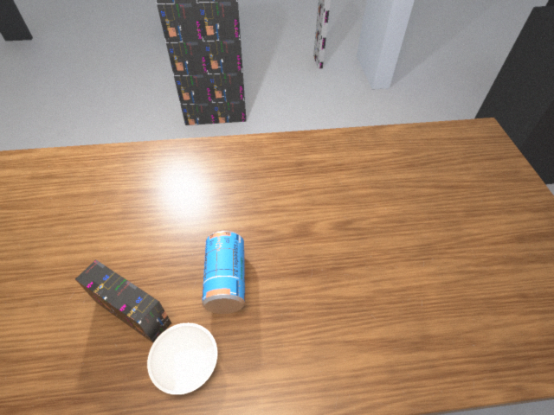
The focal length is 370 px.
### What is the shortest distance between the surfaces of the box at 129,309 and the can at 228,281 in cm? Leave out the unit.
5.3

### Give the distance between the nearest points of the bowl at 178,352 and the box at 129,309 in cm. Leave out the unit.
0.8

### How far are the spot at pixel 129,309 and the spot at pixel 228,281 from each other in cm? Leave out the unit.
14.3

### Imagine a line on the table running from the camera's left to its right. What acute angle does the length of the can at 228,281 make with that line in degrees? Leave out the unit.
86

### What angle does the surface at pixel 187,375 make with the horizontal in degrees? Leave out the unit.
1

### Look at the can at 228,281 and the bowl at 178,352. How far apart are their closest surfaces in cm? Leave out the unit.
2.6

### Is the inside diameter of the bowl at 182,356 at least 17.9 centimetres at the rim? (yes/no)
no

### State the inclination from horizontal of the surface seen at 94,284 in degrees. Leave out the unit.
0

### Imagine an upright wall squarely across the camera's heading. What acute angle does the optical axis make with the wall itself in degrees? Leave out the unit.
38

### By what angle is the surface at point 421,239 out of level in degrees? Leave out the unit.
0

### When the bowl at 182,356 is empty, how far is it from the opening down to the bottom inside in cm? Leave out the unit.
2.0

